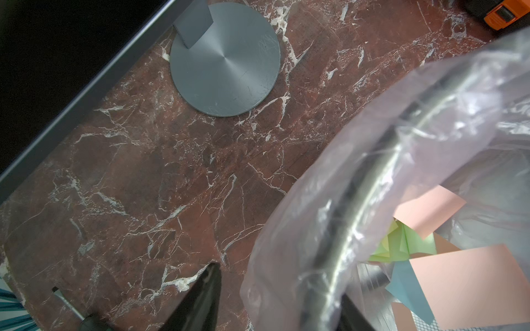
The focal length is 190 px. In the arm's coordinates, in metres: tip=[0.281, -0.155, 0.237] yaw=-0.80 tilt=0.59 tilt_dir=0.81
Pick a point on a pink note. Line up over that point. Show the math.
Pink note: at (424, 213)
Where the gripper would land: (268, 212)
Error right in the image ≈ 0.162 m
Error up in the image ≈ 0.014 m
Image right, in the arm's axes = (cos(yaw), sin(yaw)) = (cos(-0.80), sin(-0.80)) = (0.697, -0.717)
Image up, in the arm's axes = (-sin(yaw), cos(yaw)) = (0.717, 0.697)
Move = error right × image right + error up × image up = 0.162 × (0.697, -0.717) + 0.014 × (0.717, 0.697) = (0.123, -0.106) m
Goal = tip + move = (0.281, -0.155) + (0.123, -0.106) = (0.404, -0.261) m
Length of the move = √(0.123² + (-0.106)²) = 0.162 m
Lined up already (within 0.02 m)? 0.162 ≥ 0.02, so no
